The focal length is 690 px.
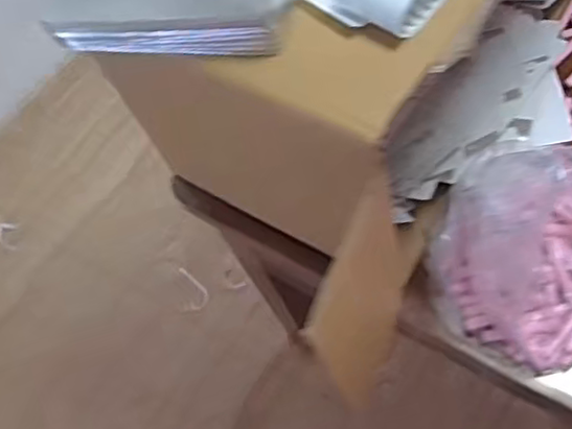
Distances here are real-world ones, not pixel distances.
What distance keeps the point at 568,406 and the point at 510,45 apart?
1.477 feet

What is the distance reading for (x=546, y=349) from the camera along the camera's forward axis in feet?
2.412

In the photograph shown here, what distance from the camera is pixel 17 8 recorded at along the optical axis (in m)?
1.987

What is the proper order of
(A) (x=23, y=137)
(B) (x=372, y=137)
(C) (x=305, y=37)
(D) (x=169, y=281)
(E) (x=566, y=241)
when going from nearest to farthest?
1. (B) (x=372, y=137)
2. (C) (x=305, y=37)
3. (E) (x=566, y=241)
4. (D) (x=169, y=281)
5. (A) (x=23, y=137)

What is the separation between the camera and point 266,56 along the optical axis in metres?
0.594

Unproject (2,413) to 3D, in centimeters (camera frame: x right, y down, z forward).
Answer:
(-64.6, 47.1, 184.7)

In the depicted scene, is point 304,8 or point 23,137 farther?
point 23,137

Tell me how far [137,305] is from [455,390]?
832 millimetres

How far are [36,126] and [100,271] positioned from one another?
0.480m

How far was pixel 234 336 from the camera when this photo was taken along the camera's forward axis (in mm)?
1744

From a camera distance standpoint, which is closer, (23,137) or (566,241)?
(566,241)

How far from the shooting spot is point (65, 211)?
200.7 centimetres

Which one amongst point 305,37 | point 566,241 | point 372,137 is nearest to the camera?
point 372,137

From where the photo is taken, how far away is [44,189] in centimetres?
211.1

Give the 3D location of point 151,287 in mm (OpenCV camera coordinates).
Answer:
(-317, 180, 1848)

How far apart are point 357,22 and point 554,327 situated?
408 millimetres

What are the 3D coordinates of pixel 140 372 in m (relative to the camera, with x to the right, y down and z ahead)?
(-0.331, 0.379, 1.801)

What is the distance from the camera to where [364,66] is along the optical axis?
0.571 meters

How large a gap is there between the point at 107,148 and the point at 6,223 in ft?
1.121

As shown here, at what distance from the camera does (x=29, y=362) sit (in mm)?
1873

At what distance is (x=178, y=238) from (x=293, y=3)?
4.255ft

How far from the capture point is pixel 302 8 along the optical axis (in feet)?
1.976
